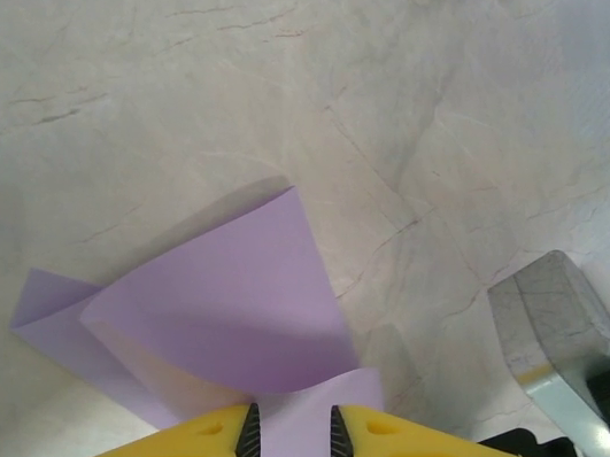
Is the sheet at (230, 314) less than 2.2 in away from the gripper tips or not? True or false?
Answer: True
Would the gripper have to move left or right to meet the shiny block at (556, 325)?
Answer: Right
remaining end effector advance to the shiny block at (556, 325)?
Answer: ~1.8 cm
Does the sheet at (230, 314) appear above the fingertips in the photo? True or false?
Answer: True
